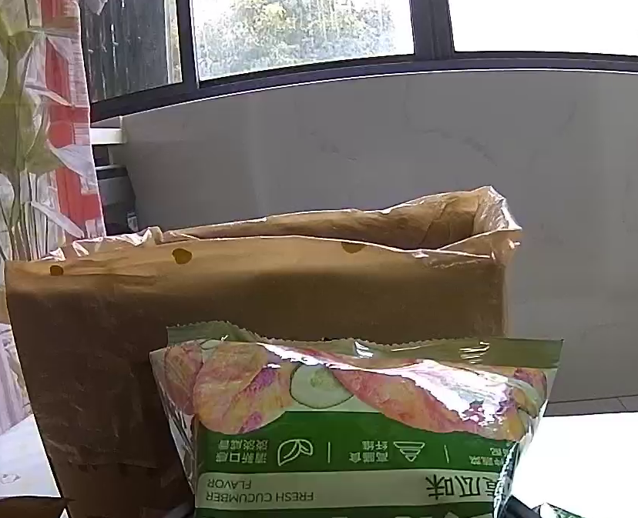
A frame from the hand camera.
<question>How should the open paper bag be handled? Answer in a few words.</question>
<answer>Gently, keeping it upright</answer>
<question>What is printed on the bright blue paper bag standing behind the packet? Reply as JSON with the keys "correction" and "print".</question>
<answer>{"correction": "The paper bag is brown, not bright blue", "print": "a few dark spots are visible near the top edge, but no readable text"}</answer>
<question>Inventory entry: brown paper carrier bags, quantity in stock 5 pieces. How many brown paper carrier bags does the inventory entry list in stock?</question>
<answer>The entry lists 5 pieces in stock.</answer>
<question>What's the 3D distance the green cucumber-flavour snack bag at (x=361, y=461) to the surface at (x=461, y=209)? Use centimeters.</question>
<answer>33.3</answer>
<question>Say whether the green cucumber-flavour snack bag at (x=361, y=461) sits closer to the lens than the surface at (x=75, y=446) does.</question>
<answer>Yes</answer>
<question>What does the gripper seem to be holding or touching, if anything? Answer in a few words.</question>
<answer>The green snack packet</answer>
